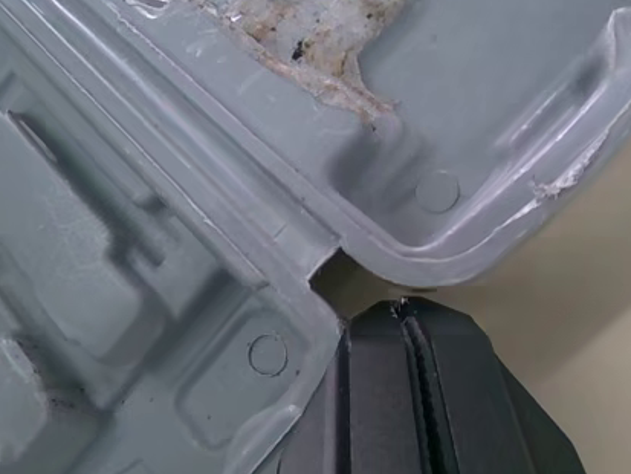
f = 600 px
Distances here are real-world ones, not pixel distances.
the point at 179,20 to the point at 122,410 straight line: 7.6 centimetres
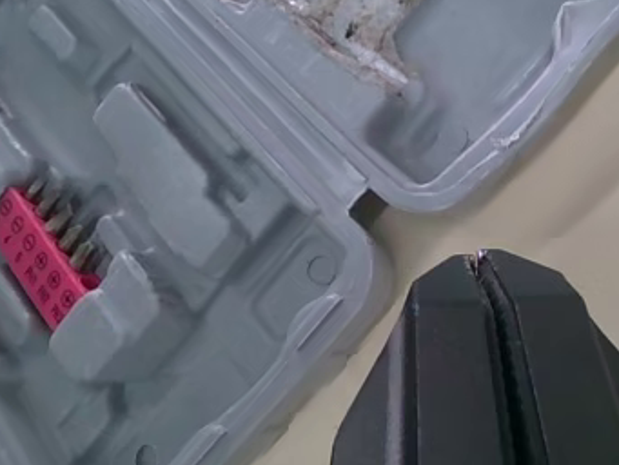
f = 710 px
the point at 135,267 to the point at 534,218 straight line: 10.6 centimetres
